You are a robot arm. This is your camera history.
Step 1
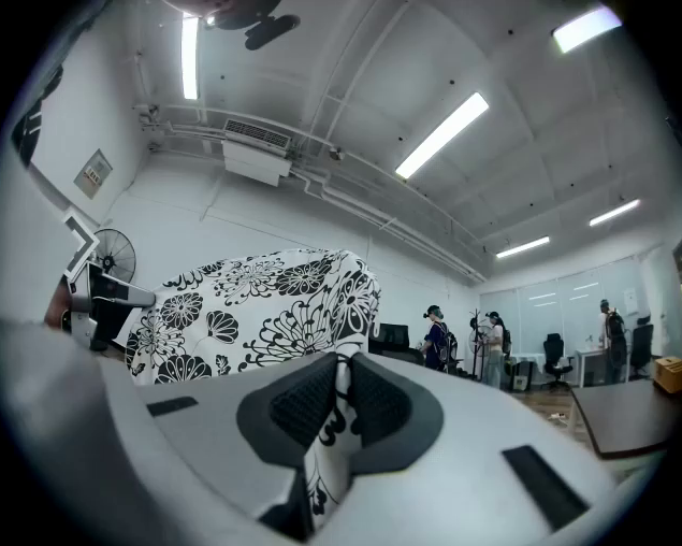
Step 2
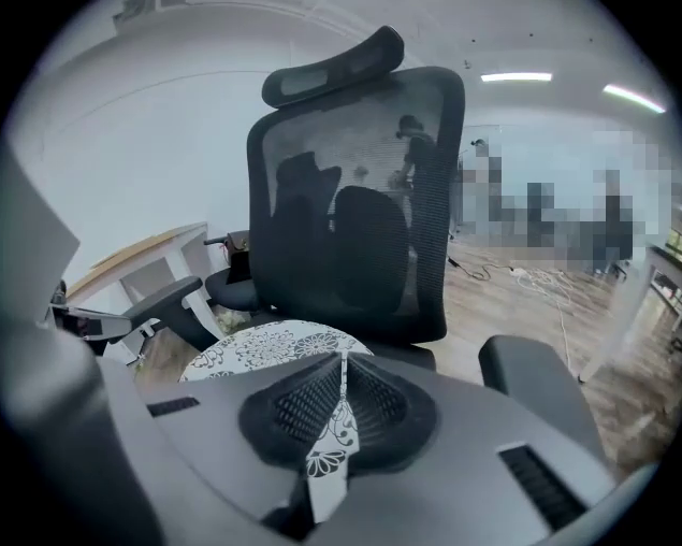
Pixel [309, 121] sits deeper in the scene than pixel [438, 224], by 6 centimeters.
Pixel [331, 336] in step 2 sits 32 centimeters from the camera.
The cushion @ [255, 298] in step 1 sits 20 centimeters from the camera.
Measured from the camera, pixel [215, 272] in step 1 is 25 centimeters away.
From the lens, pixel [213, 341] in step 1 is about 16 centimeters away.
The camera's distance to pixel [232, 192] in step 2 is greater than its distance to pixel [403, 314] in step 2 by 80 centimeters.
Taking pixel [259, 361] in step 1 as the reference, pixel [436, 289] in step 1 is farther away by 217 centimeters.
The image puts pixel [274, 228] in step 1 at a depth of 163 centimeters.
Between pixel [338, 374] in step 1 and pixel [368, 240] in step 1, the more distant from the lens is pixel [368, 240] in step 1.
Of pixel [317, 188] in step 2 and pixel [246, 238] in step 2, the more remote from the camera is pixel [246, 238] in step 2.
